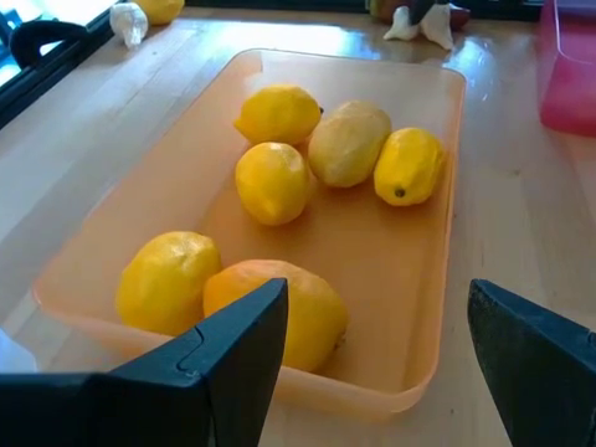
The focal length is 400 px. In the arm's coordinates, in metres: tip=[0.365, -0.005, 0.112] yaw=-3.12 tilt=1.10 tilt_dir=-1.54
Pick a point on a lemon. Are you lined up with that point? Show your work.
Lemon: pixel (175, 261)
Going straight down, the gripper lands at: (373, 384)
Gap right in the image ~ -0.099 m
Gap up in the image ~ 0.067 m
Image right, in the arm's axes = (cos(yaw), sin(yaw)) = (cos(-3.12), sin(-3.12)) = (-1.000, -0.022)
Image up, in the arm's axes = (-sin(yaw), cos(yaw)) = (0.022, -1.000)
Move = gap right * image right + gap up * image up = -0.099 * (-1.000, -0.022) + 0.067 * (0.022, -1.000) = (0.100, -0.065) m
New position = tip + move = (0.365, -0.005) + (0.100, -0.065) = (0.465, -0.070) m
Distance to move = sqrt(0.100**2 + (-0.065)**2) = 0.119 m
Lined up (within 0.02 m)? 0.119 >= 0.02, so no
